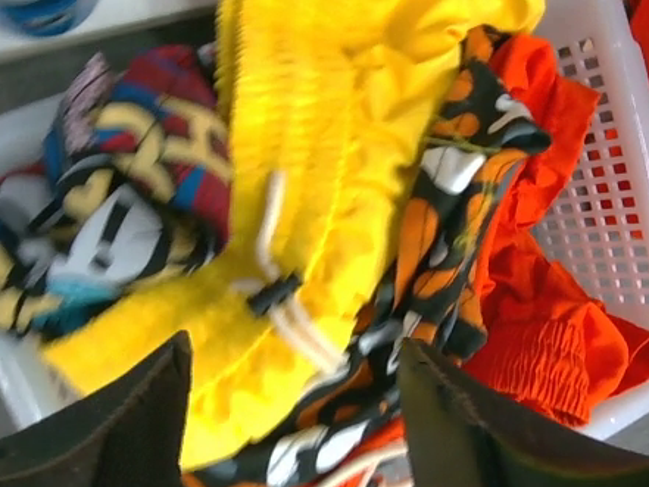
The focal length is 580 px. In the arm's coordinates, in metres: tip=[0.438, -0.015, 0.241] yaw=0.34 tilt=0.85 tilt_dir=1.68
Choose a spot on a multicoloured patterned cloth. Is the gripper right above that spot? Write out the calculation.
Multicoloured patterned cloth: pixel (121, 197)
Going straight down, the gripper lands at: (255, 312)
Error right in the picture ≈ -0.047 m
Error up in the picture ≈ 0.042 m
Picture right, in the arm's axes = (cos(yaw), sin(yaw)) = (cos(0.34), sin(0.34)) = (0.943, 0.333)
Picture up, in the arm's axes = (-sin(yaw), cos(yaw)) = (-0.333, 0.943)
Move = error right × picture right + error up × picture up = -0.047 × (0.943, 0.333) + 0.042 × (-0.333, 0.943) = (-0.058, 0.024) m
Goal = tip + move = (0.438, -0.015) + (-0.058, 0.024) = (0.380, 0.009) m
Distance to move = √((-0.058)² + 0.024²) = 0.063 m
Lined up (within 0.02 m)? 0.063 ≥ 0.02, so no
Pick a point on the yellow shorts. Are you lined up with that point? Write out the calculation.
Yellow shorts: pixel (342, 94)
Going straight down, the gripper lands at: (255, 312)
Error right in the picture ≈ 0.038 m
Error up in the picture ≈ 0.085 m
Picture right, in the arm's axes = (cos(yaw), sin(yaw)) = (cos(0.34), sin(0.34)) = (0.943, 0.333)
Picture up, in the arm's axes = (-sin(yaw), cos(yaw)) = (-0.333, 0.943)
Move = error right × picture right + error up × picture up = 0.038 × (0.943, 0.333) + 0.085 × (-0.333, 0.943) = (0.008, 0.093) m
Goal = tip + move = (0.438, -0.015) + (0.008, 0.093) = (0.446, 0.078) m
Distance to move = √(0.008² + 0.093²) = 0.093 m
Lined up (within 0.02 m)? 0.093 ≥ 0.02, so no
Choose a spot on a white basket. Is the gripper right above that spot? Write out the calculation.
White basket: pixel (636, 168)
Going straight down, the gripper lands at: (255, 312)
Error right in the picture ≈ 0.226 m
Error up in the picture ≈ 0.069 m
Picture right, in the arm's axes = (cos(yaw), sin(yaw)) = (cos(0.34), sin(0.34)) = (0.943, 0.333)
Picture up, in the arm's axes = (-sin(yaw), cos(yaw)) = (-0.333, 0.943)
Move = error right × picture right + error up × picture up = 0.226 × (0.943, 0.333) + 0.069 × (-0.333, 0.943) = (0.190, 0.140) m
Goal = tip + move = (0.438, -0.015) + (0.190, 0.140) = (0.628, 0.125) m
Distance to move = √(0.190² + 0.140²) = 0.236 m
Lined up (within 0.02 m)? 0.236 ≥ 0.02, so no
